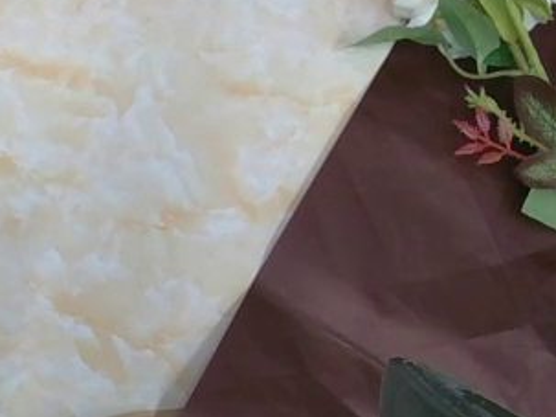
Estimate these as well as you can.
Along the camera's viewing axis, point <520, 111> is 38.7 cm out.
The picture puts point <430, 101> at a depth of 40.5 cm.
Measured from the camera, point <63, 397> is 33.3 cm away.
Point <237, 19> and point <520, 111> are 14.0 cm apart.
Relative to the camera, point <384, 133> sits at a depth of 39.6 cm.
